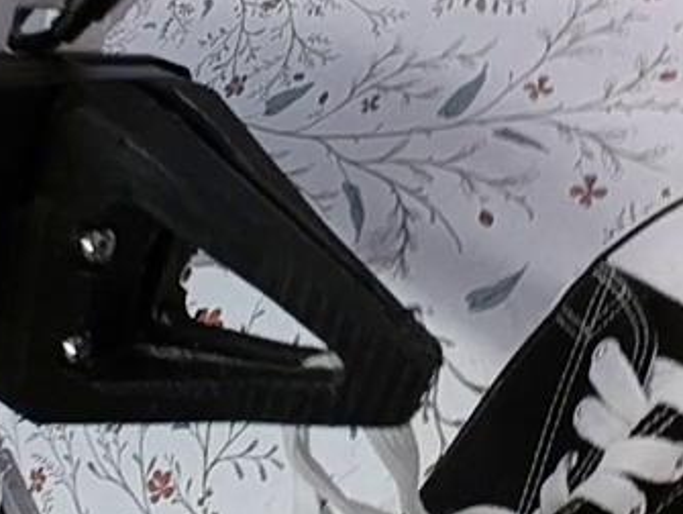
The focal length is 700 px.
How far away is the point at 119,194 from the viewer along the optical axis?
0.111 metres

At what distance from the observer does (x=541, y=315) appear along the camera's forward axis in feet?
0.782

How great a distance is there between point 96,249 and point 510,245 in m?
0.179

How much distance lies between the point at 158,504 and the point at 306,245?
20.9cm

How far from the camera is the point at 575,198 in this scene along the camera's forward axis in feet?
0.834

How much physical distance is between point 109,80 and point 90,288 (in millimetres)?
37

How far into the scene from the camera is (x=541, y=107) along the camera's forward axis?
0.937 ft

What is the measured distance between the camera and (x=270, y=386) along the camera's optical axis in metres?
0.124

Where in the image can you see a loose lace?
(404,472)

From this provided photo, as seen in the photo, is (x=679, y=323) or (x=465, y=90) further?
(x=465, y=90)

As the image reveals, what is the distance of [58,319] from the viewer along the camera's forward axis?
11.9 centimetres

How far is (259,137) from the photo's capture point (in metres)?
0.372

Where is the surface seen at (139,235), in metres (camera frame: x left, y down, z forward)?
(0.037, -0.004, 0.123)

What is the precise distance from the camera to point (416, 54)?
344mm

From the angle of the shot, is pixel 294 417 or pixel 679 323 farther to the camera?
pixel 679 323

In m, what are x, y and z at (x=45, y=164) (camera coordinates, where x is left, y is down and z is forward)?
(0.050, -0.016, 0.111)

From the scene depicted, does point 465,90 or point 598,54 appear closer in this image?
point 598,54

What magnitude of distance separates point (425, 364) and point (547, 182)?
0.167 meters
